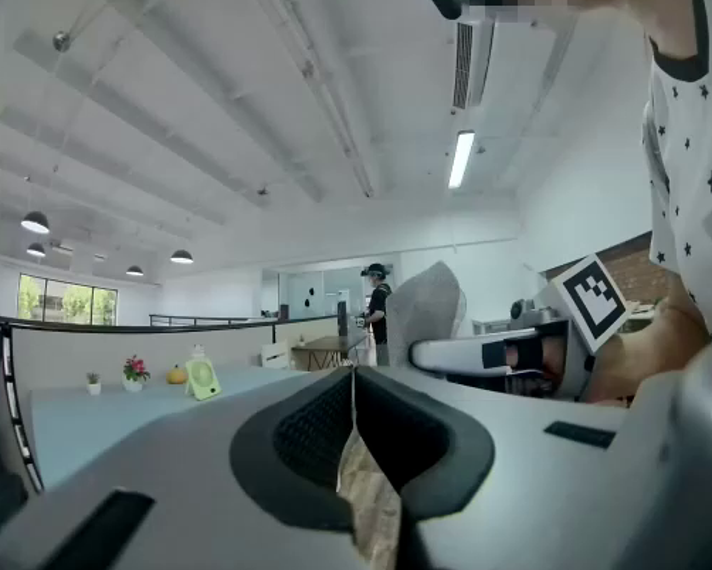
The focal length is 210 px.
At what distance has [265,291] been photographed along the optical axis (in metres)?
5.756

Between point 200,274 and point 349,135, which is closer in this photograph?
point 349,135

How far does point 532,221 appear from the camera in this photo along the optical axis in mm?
3096

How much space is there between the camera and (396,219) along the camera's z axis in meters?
4.074

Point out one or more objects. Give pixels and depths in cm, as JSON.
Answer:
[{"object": "fan", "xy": [203, 379], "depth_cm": 73.7}]

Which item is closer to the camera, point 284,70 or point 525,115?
point 284,70

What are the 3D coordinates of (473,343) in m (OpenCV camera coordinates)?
(0.088, 0.046, 0.150)

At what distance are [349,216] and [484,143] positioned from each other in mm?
2826

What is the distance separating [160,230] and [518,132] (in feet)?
25.579

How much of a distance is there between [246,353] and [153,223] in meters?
5.203

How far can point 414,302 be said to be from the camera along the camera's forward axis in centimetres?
18.8

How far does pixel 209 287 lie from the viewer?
16.583 ft

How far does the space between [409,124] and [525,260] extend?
10.422ft

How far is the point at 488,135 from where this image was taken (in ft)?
7.449

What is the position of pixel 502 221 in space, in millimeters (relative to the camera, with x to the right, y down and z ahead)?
(2825, -1146, 3533)

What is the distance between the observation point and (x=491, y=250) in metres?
3.581

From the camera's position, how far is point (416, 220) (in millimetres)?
3967

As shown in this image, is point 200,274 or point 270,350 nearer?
point 270,350
